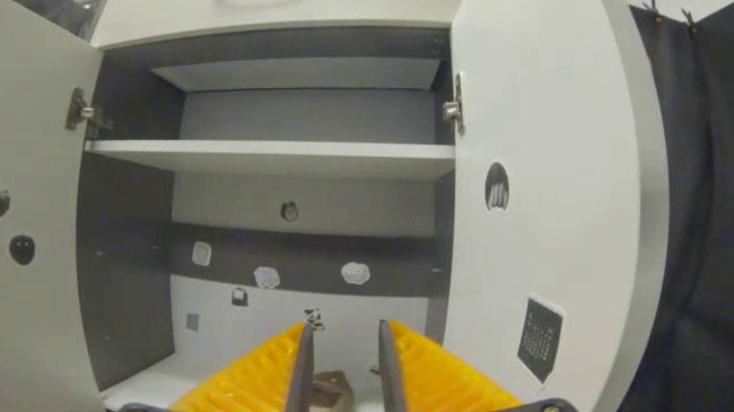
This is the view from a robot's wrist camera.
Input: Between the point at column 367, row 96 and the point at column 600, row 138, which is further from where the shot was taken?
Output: The point at column 367, row 96.
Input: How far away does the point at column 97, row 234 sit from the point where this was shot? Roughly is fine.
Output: 40 cm.
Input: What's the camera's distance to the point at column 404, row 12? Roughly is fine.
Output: 33 cm.
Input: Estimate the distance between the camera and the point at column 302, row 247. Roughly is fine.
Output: 65 cm.
